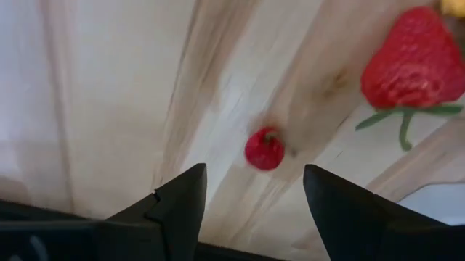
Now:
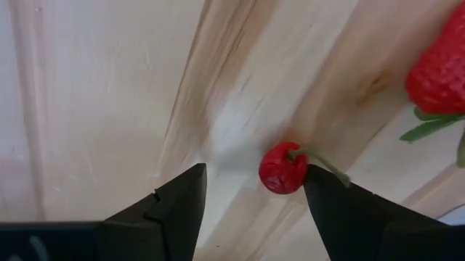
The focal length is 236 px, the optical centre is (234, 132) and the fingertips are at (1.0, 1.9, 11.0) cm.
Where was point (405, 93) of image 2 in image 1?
[363, 88]
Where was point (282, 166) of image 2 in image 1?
[262, 148]
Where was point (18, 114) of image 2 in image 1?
[50, 105]
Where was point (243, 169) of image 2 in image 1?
[232, 149]
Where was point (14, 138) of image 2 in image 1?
[47, 124]
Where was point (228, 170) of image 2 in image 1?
[220, 150]
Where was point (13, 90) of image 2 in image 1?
[46, 86]
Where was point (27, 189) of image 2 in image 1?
[57, 164]
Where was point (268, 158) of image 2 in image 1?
[251, 142]
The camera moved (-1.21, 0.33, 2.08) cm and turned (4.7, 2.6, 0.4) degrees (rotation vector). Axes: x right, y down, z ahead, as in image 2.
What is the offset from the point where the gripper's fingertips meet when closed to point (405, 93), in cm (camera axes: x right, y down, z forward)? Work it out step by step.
Same point in image 1: (363, 88)
Lens distortion: small
With the camera's turn undone = (363, 88) rotated by (-4.7, -2.6, -0.4) degrees = (348, 108)
Disparity in x = 348 - 405 = -57 px
Pixels from centre = 348 - 234 = 114 px
Depth = (focal length · move right - pixels from centre · move ahead) / disparity = (236 · (-1.21) - 114 · 2.08) / (-57) = (-285.56 - 237.12) / (-57) = -522.68 / (-57) = 9.2 cm
Right of the camera = (x - centre x) · depth / focal length = (405 - 234) · 9.2 / 236 = 6.7 cm
Down from the camera = (y - centre y) · depth / focal length = (93 - 132) · 9.2 / 236 = -1.5 cm
From the fingertips = (right, down, depth) - fingertips = (6.7, -1.5, 9.2) - (1.0, 1.9, 11.0) = (5.7, -3.4, -1.8) cm
Between the fingers? no
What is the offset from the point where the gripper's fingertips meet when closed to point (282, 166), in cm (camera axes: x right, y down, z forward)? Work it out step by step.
Same point in image 1: (262, 148)
Lens distortion: small
With the camera's turn undone = (262, 148) rotated by (-4.7, -2.6, -0.4) degrees = (252, 167)
Disparity in x = 252 - 282 = -30 px
Pixels from centre = 252 - 234 = 18 px
Depth = (focal length · move right - pixels from centre · move ahead) / disparity = (236 · (-1.21) - 18 · 2.08) / (-30) = (-285.56 - 37.44) / (-30) = -323 / (-30) = 10.8 cm
Right of the camera = (x - centre x) · depth / focal length = (282 - 234) · 10.8 / 236 = 2.2 cm
Down from the camera = (y - centre y) · depth / focal length = (166 - 132) · 10.8 / 236 = 1.6 cm
From the fingertips = (right, down, depth) - fingertips = (2.2, 1.6, 10.8) - (1.0, 1.9, 11.0) = (1.2, -0.3, -0.2) cm
Between the fingers? yes
